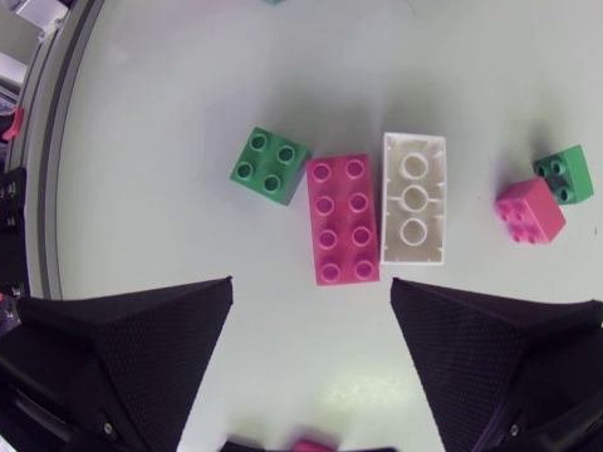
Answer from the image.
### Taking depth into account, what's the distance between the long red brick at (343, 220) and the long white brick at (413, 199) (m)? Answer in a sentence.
The distance separating the long red brick at (343, 220) and the long white brick at (413, 199) is roughly 0.036 m.

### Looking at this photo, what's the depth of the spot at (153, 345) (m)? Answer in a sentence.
The distance between the lens and the spot at (153, 345) is 0.058 m.

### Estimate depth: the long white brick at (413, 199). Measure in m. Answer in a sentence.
The long white brick at (413, 199) is at a depth of 0.129 m.

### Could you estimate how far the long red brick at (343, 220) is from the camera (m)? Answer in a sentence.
The long red brick at (343, 220) has a depth from the camera of 0.135 m.

